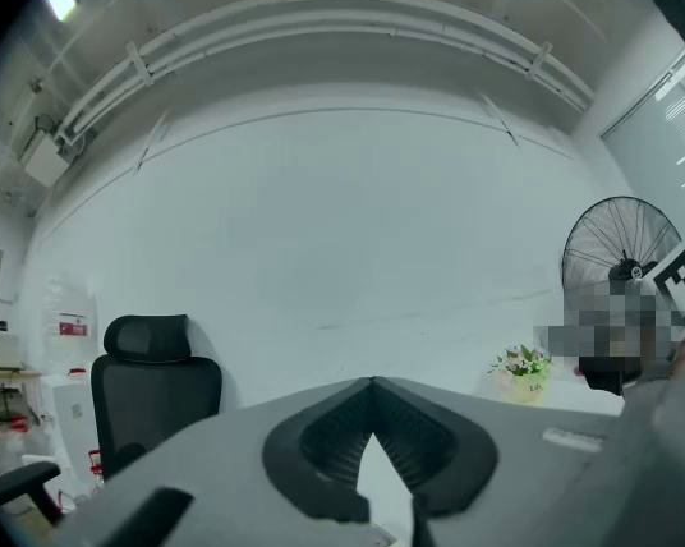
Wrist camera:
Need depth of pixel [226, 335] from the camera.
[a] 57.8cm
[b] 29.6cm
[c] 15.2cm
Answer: [a] 57.8cm
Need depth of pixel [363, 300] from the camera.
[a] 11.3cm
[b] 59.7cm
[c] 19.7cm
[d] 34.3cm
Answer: [b] 59.7cm
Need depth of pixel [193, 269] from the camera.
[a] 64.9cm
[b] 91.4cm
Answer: [a] 64.9cm
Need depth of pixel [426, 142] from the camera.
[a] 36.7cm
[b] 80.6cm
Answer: [b] 80.6cm
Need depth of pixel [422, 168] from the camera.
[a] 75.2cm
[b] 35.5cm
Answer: [a] 75.2cm
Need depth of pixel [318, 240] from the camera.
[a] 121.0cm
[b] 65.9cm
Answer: [b] 65.9cm
